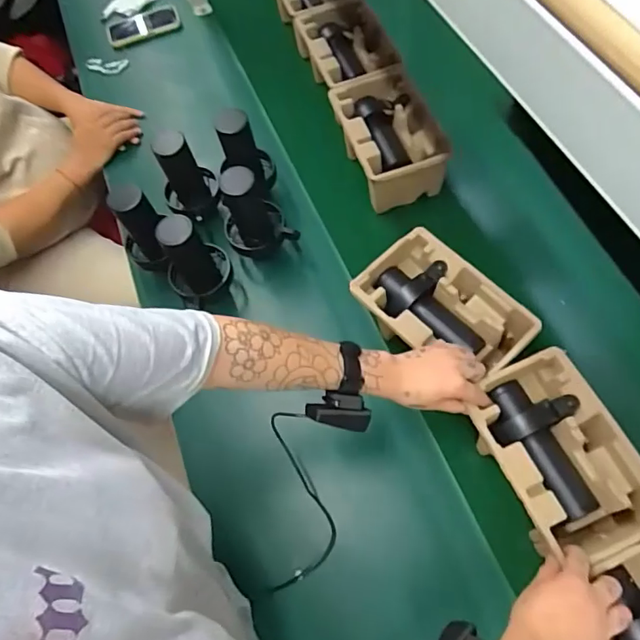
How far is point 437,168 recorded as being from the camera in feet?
2.63

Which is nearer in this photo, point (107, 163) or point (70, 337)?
point (70, 337)

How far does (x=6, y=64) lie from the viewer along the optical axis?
94.0 centimetres

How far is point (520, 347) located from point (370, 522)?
30.4cm

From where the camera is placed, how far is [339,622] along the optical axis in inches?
23.56

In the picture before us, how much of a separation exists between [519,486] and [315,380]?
26.8cm

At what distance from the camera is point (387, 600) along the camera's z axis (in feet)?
1.96

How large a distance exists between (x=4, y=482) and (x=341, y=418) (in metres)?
0.35

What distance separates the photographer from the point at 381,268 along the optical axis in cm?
73.7

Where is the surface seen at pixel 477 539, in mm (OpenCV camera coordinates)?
(191, 266, 602)

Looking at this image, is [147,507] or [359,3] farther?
[359,3]

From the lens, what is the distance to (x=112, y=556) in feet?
0.88

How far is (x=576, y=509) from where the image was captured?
0.57 m

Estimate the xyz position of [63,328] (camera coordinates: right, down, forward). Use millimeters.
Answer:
(-174, 6, 336)

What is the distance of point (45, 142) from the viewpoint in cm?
94.8

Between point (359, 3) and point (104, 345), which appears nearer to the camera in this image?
point (104, 345)

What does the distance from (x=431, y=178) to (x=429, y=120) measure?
11.9cm

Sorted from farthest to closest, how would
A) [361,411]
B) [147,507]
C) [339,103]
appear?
[339,103] → [361,411] → [147,507]

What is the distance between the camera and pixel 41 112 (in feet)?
3.19

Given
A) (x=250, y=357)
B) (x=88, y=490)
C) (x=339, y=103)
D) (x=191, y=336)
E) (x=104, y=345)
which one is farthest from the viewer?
(x=339, y=103)

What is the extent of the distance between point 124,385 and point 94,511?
12.1cm

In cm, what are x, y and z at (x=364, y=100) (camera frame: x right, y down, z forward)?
(7.9, -38.4, 86.8)

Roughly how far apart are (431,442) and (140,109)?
0.86 m
